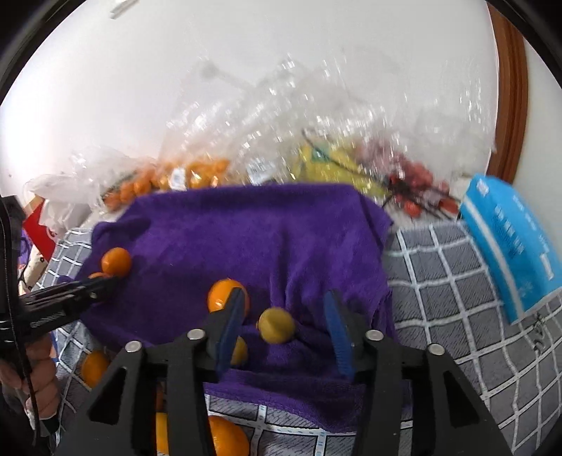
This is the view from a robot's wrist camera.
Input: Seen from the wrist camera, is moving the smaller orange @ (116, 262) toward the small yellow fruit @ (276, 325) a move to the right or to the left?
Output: right
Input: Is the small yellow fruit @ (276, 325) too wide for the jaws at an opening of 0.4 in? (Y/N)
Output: Y
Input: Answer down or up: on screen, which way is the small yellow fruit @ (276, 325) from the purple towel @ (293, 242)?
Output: down
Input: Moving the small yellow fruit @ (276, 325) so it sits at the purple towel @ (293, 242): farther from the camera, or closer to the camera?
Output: farther
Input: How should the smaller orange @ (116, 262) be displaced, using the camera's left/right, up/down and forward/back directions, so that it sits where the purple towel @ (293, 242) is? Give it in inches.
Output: right 8.1, up 0.9, forward 1.0
